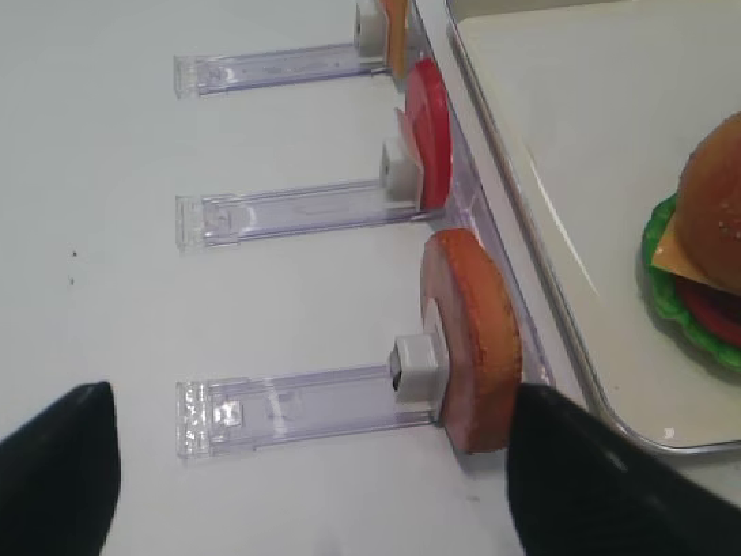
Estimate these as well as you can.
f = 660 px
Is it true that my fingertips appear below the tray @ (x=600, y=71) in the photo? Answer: Yes.
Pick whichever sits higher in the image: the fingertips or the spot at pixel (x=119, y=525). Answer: The fingertips.
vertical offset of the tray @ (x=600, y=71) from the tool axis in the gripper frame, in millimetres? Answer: 20 mm up.
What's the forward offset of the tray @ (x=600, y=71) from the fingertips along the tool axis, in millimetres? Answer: Roughly 361 mm.
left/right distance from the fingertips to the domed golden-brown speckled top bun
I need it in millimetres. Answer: 178 mm right.
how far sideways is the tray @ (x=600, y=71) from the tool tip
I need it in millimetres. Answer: 200 mm right.
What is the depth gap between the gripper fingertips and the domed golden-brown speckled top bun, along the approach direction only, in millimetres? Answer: Roughly 181 mm.
